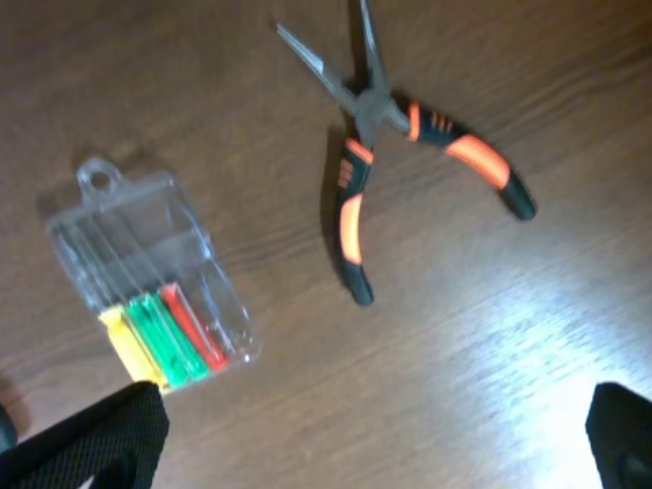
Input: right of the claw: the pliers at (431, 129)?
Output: yes
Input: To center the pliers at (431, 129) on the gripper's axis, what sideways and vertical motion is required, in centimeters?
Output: 2.8 to the right, 3.0 up
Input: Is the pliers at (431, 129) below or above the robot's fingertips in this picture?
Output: above
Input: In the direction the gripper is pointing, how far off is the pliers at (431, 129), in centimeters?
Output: 16.0
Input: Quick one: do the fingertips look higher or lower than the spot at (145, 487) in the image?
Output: higher
